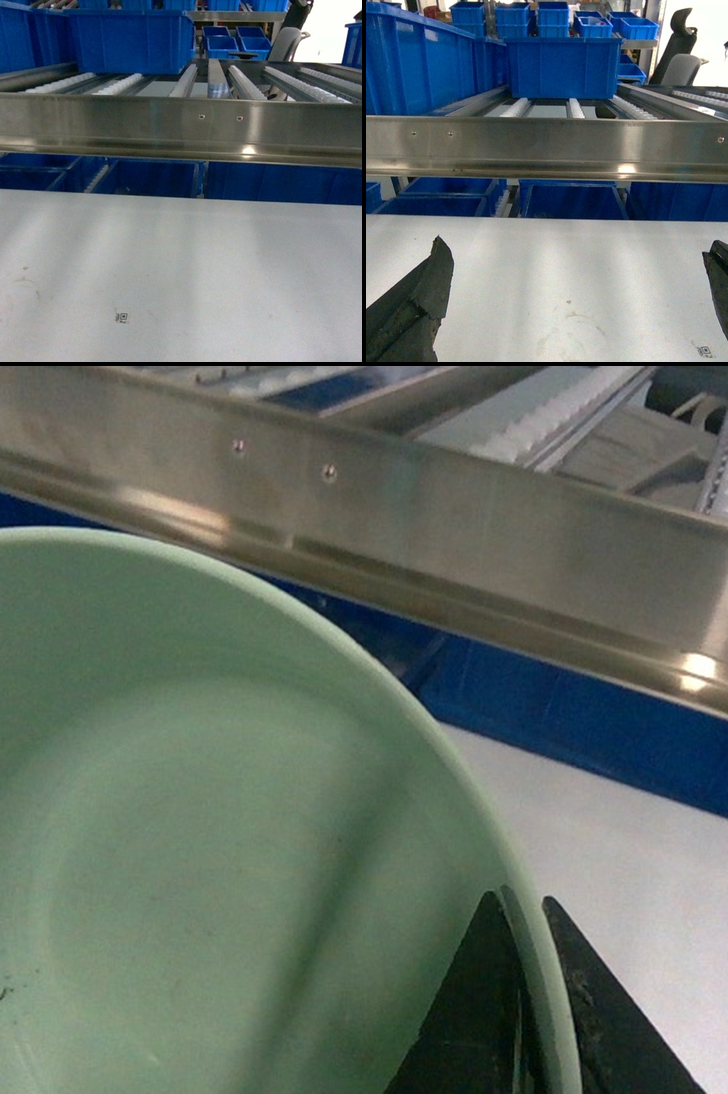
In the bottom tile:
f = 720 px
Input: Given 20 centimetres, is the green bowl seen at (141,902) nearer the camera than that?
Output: yes
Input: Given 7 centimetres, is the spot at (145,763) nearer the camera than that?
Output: no
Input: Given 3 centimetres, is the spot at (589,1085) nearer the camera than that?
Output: no
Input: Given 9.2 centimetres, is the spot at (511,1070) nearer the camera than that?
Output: yes
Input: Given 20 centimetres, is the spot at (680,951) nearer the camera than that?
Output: no
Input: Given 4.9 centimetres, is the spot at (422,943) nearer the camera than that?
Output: no
